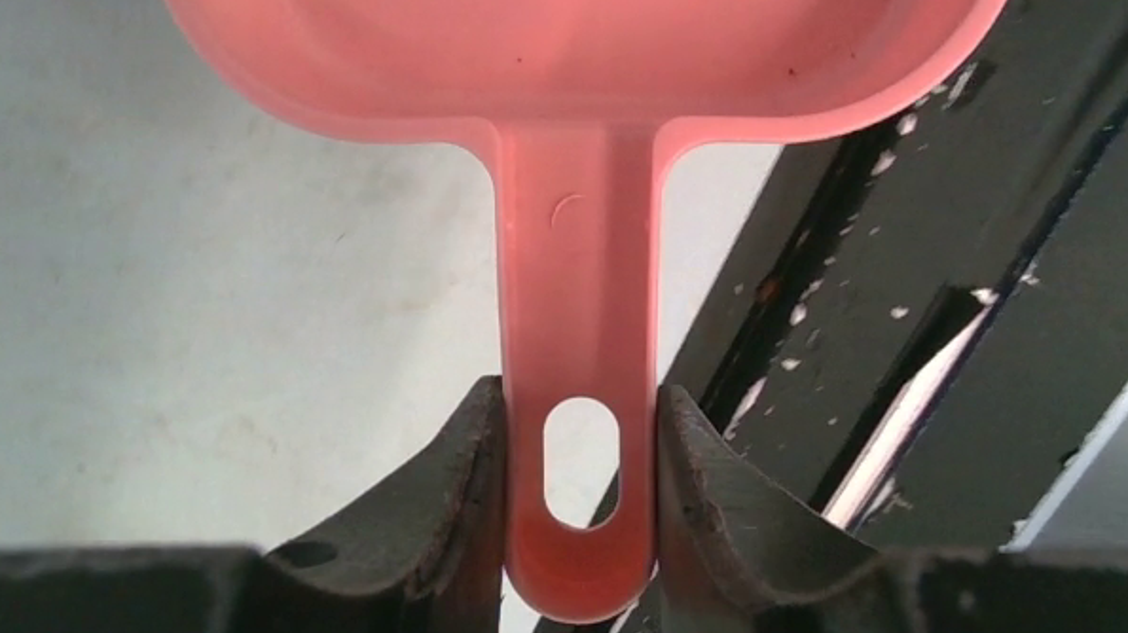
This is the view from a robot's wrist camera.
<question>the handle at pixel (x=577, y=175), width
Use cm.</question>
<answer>About 2.4 cm across.</answer>
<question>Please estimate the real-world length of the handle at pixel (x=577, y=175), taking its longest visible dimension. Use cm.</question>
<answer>8.0 cm, roughly.</answer>
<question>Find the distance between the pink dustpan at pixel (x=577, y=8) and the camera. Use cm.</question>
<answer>About 13.8 cm.</answer>
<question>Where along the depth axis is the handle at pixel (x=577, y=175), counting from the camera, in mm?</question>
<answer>123 mm, roughly.</answer>
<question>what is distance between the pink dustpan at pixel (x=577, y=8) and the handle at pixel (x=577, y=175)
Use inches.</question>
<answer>Approximately 1.4 in.</answer>
